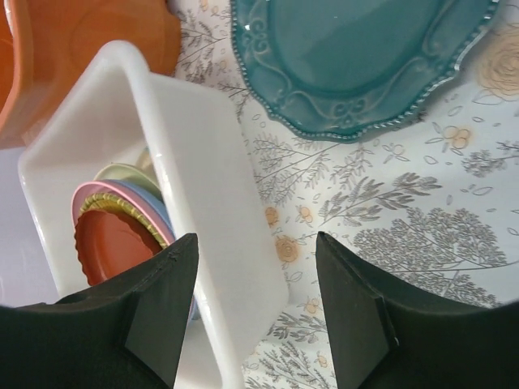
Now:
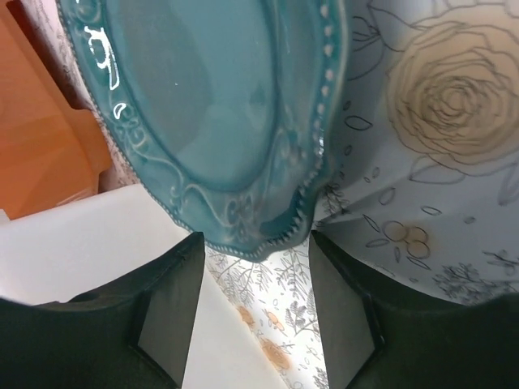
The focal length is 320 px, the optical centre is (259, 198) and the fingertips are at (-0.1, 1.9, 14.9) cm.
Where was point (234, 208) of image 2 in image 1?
[342, 107]
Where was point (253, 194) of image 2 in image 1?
[367, 98]
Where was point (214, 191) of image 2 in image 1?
[321, 98]
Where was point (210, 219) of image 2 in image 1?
[313, 114]
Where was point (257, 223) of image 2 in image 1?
[368, 113]
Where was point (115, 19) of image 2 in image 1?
out of view
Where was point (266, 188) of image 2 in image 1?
[386, 92]
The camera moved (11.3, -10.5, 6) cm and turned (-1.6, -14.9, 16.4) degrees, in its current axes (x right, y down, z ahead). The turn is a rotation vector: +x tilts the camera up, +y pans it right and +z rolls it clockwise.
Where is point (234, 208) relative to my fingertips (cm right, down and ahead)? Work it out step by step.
In image 1: (342, 107)
Lens distortion: small
Without the rotation = (342, 107) rotated by (1.6, 14.9, -16.4) degrees = (404, 53)
Shift in x = 404 − 234 = 170 px
Pixels from centre = 404 − 259 = 145 px
Depth = (focal length × move right − pixels from centre × move ahead) / shift = (320 × 11.3 − 145 × 6) / 170 = (3616 − 870) / 170 = 2746 / 170 = 16.2 cm
Right of the camera = (x − centre x) × depth / focal length = (234 − 259) × 16.2 / 320 = -1.3 cm
Down from the camera = (y − centre y) × depth / focal length = (208 − 198) × 16.2 / 320 = 0.5 cm
From the fingertips = (right, down, depth) − fingertips = (-1.3, 0.5, 16.2) − (-0.1, 1.9, 14.9) = (-1.2, -1.4, 1.3) cm
Would closing now pinch that exact spot? no
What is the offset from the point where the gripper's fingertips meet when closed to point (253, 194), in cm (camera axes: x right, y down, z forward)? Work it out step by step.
In image 1: (367, 98)
Lens distortion: small
Without the rotation = (367, 98) rotated by (1.6, 14.9, -16.4) degrees = (431, 32)
Shift in x = 431 − 253 = 178 px
Pixels from centre = 431 − 259 = 172 px
Depth = (focal length × move right − pixels from centre × move ahead) / shift = (320 × 11.3 − 172 × 6) / 178 = (3616 − 1032) / 178 = 2584 / 178 = 14.5 cm
Right of the camera = (x − centre x) × depth / focal length = (253 − 259) × 14.5 / 320 = -0.3 cm
Down from the camera = (y − centre y) × depth / focal length = (194 − 198) × 14.5 / 320 = -0.2 cm
From the fingertips = (right, down, depth) − fingertips = (-0.3, -0.2, 14.5) − (-0.1, 1.9, 14.9) = (-0.2, -2.1, -0.4) cm
Would closing now pinch that exact spot? maybe
